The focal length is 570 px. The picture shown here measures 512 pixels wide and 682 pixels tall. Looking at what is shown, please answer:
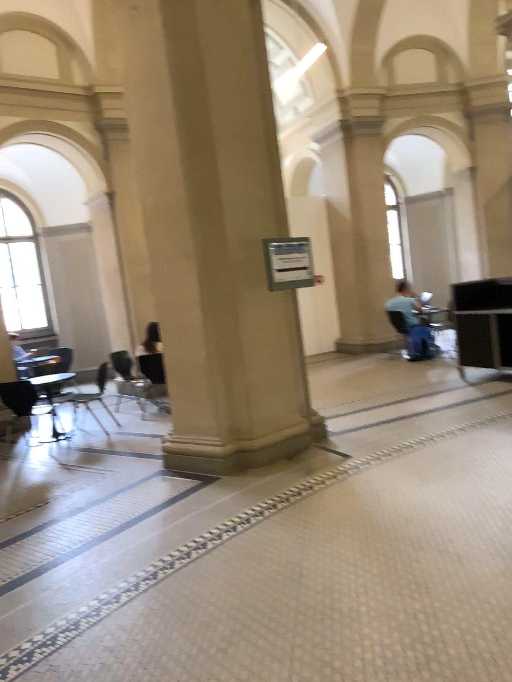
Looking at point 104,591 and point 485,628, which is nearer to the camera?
point 485,628

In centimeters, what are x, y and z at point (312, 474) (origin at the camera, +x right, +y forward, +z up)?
(41, 430, -102)

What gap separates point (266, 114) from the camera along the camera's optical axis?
4.82m

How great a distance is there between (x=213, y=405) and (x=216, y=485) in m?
0.67

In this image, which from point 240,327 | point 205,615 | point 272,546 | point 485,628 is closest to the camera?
point 485,628

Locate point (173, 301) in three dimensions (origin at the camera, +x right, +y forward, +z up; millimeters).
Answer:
(-687, 4680, 312)

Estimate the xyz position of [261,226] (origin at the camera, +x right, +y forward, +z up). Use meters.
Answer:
(0.04, 4.74, 0.94)

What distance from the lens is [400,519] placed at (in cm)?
332

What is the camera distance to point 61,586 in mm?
3051

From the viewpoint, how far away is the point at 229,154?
4.61 metres

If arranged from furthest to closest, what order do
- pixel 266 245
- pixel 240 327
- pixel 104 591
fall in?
pixel 240 327, pixel 266 245, pixel 104 591

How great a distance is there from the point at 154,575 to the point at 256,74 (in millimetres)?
3909

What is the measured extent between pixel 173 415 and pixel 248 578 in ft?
7.04

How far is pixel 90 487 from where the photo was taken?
4594 mm

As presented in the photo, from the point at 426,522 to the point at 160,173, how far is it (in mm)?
3248

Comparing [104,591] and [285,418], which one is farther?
[285,418]

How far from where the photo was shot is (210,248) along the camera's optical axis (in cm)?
459

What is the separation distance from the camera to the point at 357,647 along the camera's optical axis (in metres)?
2.24

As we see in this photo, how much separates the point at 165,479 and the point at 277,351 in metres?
1.40

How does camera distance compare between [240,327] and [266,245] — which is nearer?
[266,245]

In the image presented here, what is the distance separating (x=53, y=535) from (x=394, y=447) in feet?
8.72

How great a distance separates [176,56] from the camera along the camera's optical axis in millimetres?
4504

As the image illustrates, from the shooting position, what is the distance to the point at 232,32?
459 centimetres
